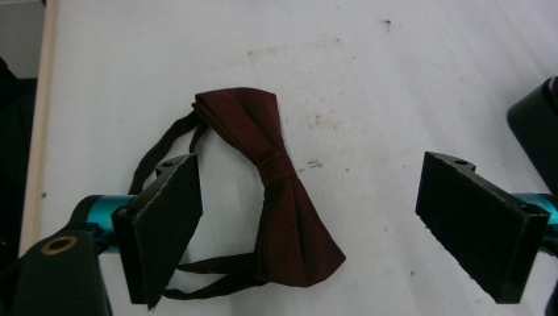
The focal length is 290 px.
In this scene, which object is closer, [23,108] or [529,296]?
[529,296]

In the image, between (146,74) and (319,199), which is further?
(146,74)

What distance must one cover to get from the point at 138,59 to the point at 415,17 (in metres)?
0.228

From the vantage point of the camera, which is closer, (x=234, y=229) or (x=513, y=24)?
(x=234, y=229)

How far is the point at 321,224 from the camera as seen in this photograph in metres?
0.160

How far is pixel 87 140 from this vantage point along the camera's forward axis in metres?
0.184

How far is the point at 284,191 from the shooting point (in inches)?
5.71

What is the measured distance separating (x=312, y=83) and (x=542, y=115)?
0.149 meters

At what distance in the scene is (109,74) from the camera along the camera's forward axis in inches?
8.04

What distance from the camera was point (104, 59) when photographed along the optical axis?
0.209m

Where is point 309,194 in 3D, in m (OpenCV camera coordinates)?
(0.020, 0.022, 0.177)

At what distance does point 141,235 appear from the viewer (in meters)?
0.066

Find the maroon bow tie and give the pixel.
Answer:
[273,188]

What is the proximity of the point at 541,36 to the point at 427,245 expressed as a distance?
0.220m

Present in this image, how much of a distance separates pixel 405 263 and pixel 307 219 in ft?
0.221

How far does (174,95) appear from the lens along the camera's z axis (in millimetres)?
200

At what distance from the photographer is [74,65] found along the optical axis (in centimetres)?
20.6

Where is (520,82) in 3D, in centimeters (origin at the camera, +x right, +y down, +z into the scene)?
(19.0, -6.0, 22.2)
